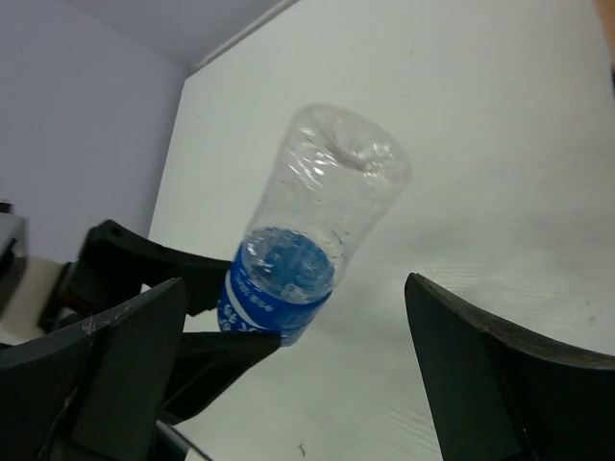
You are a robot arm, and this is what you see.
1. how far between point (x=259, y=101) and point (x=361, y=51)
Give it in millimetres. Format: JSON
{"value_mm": 215}
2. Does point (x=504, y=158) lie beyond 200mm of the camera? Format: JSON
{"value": true}
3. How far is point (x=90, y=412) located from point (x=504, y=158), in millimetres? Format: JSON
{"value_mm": 329}
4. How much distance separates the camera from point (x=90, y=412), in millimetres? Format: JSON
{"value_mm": 83}
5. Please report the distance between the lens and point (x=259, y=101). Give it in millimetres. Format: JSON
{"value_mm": 634}
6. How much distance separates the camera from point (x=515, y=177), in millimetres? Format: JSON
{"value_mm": 305}
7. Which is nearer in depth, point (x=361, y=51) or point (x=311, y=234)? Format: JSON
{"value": "point (x=311, y=234)"}
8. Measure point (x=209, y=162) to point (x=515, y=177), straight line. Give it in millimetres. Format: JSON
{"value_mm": 543}
